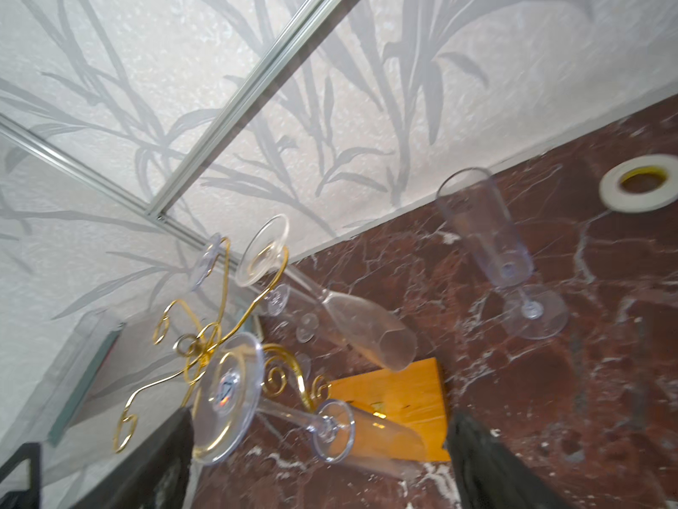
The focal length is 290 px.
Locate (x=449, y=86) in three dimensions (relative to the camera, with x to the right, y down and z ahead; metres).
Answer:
(0.176, -0.255, 0.480)

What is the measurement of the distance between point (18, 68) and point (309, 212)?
0.652 metres

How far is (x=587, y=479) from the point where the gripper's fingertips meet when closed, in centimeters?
36.1

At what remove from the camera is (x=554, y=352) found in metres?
0.366

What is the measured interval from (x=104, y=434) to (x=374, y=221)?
80.8 cm

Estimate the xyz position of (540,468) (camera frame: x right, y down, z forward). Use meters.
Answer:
(0.215, 0.215, 0.324)

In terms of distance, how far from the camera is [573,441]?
1.047 feet

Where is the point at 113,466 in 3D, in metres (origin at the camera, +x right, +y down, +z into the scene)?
(-0.534, 0.468, 0.629)

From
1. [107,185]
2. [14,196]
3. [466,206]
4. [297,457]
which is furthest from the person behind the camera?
[107,185]

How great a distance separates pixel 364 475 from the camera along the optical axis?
438 mm

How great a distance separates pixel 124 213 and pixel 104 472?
0.612m

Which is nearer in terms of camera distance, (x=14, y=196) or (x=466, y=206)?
(x=466, y=206)

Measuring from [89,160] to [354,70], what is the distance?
712mm

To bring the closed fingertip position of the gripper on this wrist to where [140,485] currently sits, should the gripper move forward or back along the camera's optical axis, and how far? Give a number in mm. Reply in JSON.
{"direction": "back", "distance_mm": 31}

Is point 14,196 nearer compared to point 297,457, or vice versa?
point 297,457

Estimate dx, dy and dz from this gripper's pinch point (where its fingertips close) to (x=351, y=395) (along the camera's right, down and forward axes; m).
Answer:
(0.028, 0.177, 0.403)

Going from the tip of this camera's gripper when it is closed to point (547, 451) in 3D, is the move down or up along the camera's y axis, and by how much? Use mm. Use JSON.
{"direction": "down", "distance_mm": 148}

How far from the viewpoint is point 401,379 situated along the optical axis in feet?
1.481

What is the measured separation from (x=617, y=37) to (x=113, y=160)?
98.7cm

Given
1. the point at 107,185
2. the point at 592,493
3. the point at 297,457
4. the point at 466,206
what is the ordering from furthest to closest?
the point at 107,185 → the point at 297,457 → the point at 592,493 → the point at 466,206

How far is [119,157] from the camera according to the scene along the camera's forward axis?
67.8cm

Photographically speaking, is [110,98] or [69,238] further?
[69,238]

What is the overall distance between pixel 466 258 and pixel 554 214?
0.129 metres

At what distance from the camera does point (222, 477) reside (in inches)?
25.30

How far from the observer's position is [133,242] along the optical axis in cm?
78.0

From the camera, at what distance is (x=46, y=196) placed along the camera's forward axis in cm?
65.7

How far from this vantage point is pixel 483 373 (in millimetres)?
402
